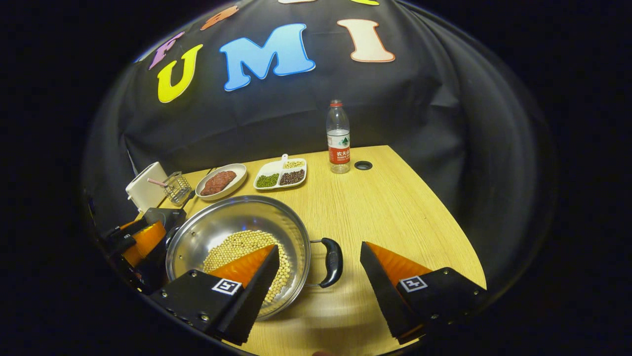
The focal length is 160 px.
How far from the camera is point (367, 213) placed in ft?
0.980

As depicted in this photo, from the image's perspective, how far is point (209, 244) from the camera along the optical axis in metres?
0.250

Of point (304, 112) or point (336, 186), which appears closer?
point (336, 186)

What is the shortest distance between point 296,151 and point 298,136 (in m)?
0.068

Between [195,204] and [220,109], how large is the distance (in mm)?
408

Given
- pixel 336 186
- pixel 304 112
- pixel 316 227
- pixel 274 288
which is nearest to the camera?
pixel 274 288

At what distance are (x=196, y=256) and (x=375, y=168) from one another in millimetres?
511

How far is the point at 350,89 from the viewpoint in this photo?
0.441 metres

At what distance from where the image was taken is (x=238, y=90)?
431 mm

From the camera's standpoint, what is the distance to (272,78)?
1.366 ft

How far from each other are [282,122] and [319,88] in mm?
190

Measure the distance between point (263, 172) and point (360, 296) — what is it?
0.450 metres

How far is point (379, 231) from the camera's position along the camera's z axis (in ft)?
0.836

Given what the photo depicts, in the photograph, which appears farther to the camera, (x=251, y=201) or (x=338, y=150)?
(x=338, y=150)

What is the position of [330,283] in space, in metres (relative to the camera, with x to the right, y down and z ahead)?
(0.015, 0.131, 0.146)

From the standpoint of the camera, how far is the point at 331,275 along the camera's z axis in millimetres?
151

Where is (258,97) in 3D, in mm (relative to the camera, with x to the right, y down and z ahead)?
(-205, -335, 456)

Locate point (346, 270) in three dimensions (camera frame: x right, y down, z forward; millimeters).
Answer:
(45, 153, 203)

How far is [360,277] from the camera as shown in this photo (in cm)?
18.8

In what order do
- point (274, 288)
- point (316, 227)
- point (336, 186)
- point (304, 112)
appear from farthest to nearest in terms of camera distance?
point (304, 112)
point (336, 186)
point (316, 227)
point (274, 288)

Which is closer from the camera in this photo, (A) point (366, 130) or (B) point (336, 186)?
(B) point (336, 186)

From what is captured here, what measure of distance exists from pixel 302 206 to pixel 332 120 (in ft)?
0.814

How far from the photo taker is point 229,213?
0.293m
